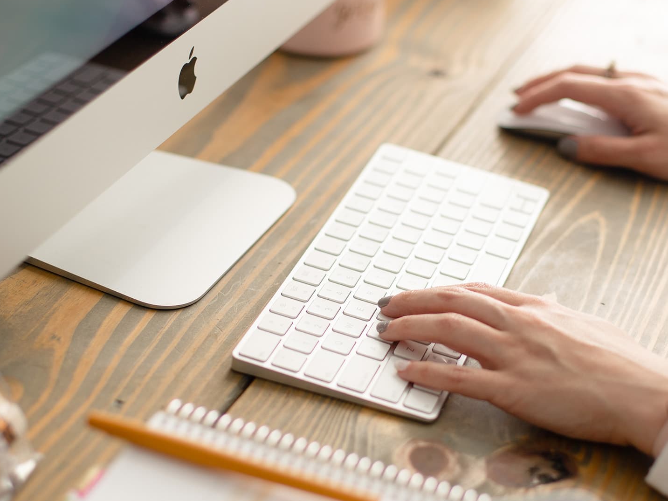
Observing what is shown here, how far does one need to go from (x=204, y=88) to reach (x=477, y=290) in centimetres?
28

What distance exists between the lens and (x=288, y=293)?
2.31 feet

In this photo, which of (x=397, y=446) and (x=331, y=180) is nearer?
(x=397, y=446)

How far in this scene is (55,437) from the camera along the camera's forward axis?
23.1 inches

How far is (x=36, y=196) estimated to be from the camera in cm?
59

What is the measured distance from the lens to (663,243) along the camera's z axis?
0.81m

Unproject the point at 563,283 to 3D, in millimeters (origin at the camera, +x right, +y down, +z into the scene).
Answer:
(195, 28, 753)

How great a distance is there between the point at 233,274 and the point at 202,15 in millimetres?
206

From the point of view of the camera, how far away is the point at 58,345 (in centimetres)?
67

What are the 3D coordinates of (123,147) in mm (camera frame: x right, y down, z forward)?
(-153, -74, 670)

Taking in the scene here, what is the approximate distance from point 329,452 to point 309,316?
15 centimetres

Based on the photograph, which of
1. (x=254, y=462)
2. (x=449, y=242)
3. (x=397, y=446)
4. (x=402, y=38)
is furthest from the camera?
(x=402, y=38)

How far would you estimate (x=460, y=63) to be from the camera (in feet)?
3.53

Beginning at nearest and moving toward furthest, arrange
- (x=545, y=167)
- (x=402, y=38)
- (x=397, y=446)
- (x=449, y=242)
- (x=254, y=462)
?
(x=254, y=462) < (x=397, y=446) < (x=449, y=242) < (x=545, y=167) < (x=402, y=38)

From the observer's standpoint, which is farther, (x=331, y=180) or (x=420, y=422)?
(x=331, y=180)

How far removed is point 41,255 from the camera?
74cm

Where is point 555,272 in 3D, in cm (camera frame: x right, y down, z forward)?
(19, 2, 76)

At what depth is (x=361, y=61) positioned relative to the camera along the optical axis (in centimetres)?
108

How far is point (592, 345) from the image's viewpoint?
63 cm

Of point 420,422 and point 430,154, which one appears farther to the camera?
point 430,154

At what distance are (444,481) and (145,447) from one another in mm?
188

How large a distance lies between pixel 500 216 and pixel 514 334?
0.65 feet

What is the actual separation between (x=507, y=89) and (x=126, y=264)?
0.51 meters
